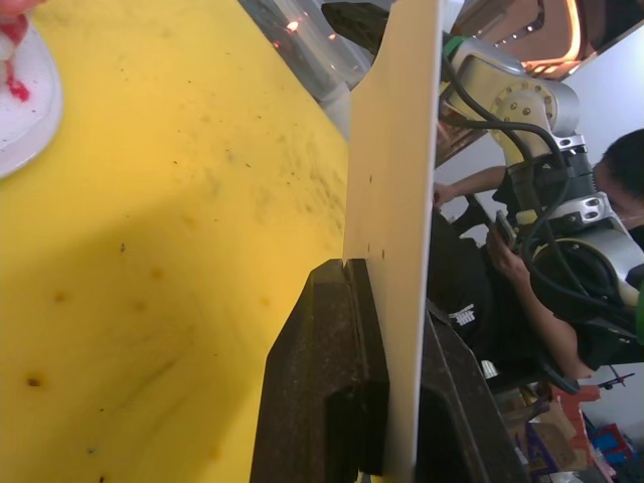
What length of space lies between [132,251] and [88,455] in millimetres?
68

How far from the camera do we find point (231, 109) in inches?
10.19

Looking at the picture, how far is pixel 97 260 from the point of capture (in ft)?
0.43

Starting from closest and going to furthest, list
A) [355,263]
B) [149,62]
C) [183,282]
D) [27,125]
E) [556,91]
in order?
[355,263] < [27,125] < [183,282] < [149,62] < [556,91]

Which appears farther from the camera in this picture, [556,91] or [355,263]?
[556,91]

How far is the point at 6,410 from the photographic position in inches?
3.62

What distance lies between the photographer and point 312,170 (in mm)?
307

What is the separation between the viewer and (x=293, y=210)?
252mm

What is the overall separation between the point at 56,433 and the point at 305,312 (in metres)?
0.08

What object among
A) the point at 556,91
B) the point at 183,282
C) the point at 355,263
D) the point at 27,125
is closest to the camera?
the point at 355,263

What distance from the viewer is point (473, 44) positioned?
0.32 meters

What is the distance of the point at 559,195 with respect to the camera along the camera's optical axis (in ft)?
1.01

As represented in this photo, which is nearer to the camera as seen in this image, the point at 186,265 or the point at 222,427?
the point at 222,427

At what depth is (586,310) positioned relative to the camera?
301 mm

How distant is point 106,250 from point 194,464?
7.5 centimetres

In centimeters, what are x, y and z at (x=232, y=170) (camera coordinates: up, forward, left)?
(4.1, 22.3, 5.2)

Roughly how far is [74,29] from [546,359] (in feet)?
3.49

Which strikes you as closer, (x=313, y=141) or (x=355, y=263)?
(x=355, y=263)

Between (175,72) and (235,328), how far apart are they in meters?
0.16

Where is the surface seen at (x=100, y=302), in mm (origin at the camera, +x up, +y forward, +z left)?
(-18, 123, 71)

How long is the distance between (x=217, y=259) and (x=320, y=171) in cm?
16.1

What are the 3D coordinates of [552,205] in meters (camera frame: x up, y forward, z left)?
(0.030, 0.312, -0.180)

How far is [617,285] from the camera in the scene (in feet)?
0.93
